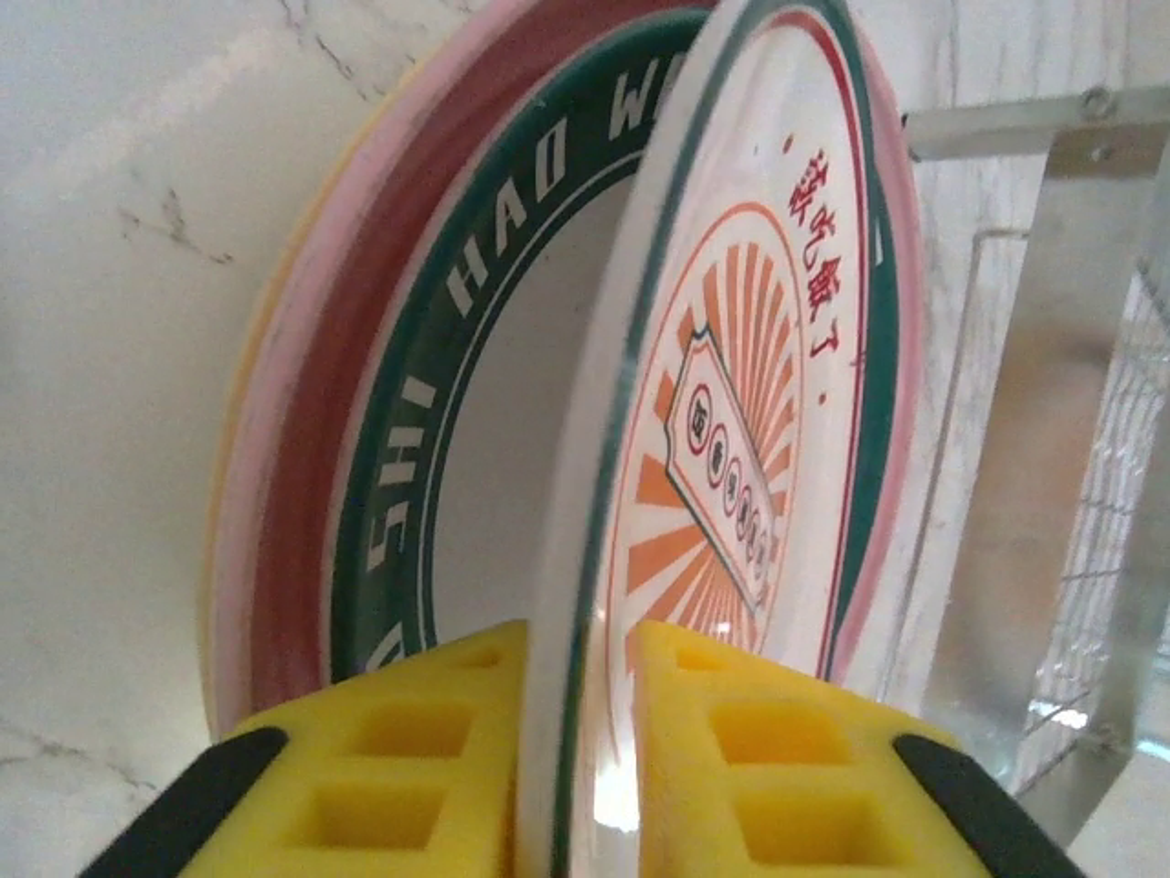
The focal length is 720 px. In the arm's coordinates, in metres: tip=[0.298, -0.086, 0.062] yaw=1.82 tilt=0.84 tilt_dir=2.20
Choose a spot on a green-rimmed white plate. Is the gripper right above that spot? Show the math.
Green-rimmed white plate: pixel (412, 460)
Where the gripper would land: (414, 565)
Offset right in the image ≈ 0.001 m
Offset up in the image ≈ 0.018 m
Image right, in the arm's axes = (cos(yaw), sin(yaw)) = (cos(1.82), sin(1.82)) = (-0.247, 0.969)
Image up, in the arm's axes = (-sin(yaw), cos(yaw)) = (-0.969, -0.247)
Move = offset right * image right + offset up * image up = 0.001 * (-0.247, 0.969) + 0.018 * (-0.969, -0.247) = (-0.018, -0.003) m
Goal = tip + move = (0.298, -0.086) + (-0.018, -0.003) = (0.280, -0.089) m
Length of the move = sqrt((-0.018)^2 + (-0.003)^2) = 0.018 m
Lined up (within 0.02 m)? 0.018 < 0.02, so yes
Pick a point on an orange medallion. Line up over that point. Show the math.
Orange medallion: pixel (750, 441)
Where the gripper would land: (414, 565)
Offset right in the image ≈ 0.068 m
Offset up in the image ≈ 0.015 m
Image right, in the arm's axes = (cos(yaw), sin(yaw)) = (cos(1.82), sin(1.82)) = (-0.247, 0.969)
Image up, in the arm's axes = (-sin(yaw), cos(yaw)) = (-0.969, -0.247)
Move = offset right * image right + offset up * image up = 0.068 * (-0.247, 0.969) + 0.015 * (-0.969, -0.247) = (-0.031, 0.062) m
Goal = tip + move = (0.298, -0.086) + (-0.031, 0.062) = (0.267, -0.024) m
Length of the move = sqrt((-0.031)^2 + 0.062^2) = 0.069 m
Lined up before moving (within 0.02 m)? 0.069 >= 0.02, so no
